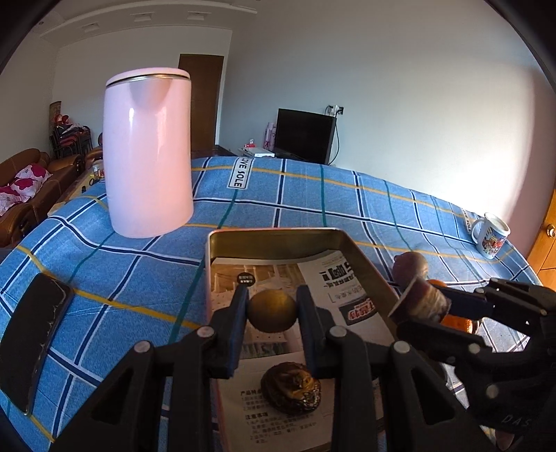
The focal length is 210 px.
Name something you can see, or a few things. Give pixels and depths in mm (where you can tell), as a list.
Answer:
- tall pink kettle (149, 153): 204 mm
- dark wrinkled fruit (291, 387): 106 mm
- black phone (31, 351)
- blue checked tablecloth (312, 194): 378 mm
- white printed mug (490, 234)
- round olive-brown fruit (272, 311): 102 mm

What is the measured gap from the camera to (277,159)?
0.413 metres

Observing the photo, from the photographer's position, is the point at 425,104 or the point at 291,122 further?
the point at 291,122

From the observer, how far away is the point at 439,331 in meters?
0.074

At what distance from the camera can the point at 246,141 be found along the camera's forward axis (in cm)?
295.7

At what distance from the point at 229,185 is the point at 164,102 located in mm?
203

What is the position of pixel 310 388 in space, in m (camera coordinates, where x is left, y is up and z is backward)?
(-0.024, -0.093, -0.106)

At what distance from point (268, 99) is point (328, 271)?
271.7 cm

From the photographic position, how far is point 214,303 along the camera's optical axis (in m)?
0.183

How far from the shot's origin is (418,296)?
9.7cm

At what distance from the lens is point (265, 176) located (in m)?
0.385

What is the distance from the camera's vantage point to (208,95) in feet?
11.049

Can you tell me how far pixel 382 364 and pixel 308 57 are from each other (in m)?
2.392

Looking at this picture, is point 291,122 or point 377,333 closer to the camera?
point 377,333

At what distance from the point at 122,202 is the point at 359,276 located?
0.297 meters

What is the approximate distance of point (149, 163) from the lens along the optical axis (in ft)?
0.692

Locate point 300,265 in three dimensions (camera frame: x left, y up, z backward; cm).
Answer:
(-3.3, -3.1, -24.0)

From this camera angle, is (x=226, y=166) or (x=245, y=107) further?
(x=245, y=107)
